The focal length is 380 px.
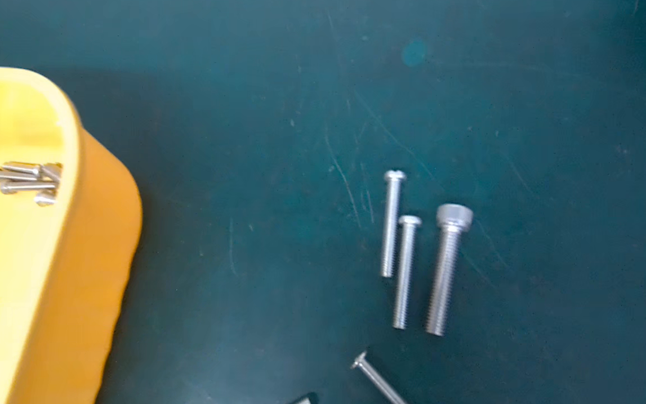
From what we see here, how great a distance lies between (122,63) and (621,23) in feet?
0.835

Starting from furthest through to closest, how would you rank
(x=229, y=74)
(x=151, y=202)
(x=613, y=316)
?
1. (x=229, y=74)
2. (x=151, y=202)
3. (x=613, y=316)

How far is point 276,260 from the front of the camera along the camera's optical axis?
175 mm

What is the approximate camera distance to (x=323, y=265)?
0.173 m

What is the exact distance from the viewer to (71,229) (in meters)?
0.122

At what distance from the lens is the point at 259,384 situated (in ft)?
0.517

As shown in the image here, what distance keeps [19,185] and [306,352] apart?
0.625 ft

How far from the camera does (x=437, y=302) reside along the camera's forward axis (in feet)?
0.532

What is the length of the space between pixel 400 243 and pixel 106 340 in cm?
13.9

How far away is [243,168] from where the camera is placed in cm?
19.2

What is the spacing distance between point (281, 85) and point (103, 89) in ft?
0.371

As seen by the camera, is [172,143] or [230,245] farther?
[172,143]

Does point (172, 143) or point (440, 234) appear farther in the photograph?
point (172, 143)

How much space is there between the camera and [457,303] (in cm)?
16.5

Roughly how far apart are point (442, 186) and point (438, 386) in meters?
0.078

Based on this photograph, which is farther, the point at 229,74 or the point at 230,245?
the point at 229,74

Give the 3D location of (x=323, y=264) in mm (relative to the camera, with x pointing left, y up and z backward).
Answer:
(1, -27, -173)

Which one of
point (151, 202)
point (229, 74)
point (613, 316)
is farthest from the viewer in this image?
point (229, 74)

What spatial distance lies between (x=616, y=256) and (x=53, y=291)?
209mm

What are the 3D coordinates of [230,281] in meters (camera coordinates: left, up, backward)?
(0.044, -0.035, -0.173)

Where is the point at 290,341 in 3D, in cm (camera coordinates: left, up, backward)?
(1.5, -5.7, -16.3)

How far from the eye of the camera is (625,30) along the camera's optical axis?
0.199 meters

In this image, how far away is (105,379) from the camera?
16.0 cm
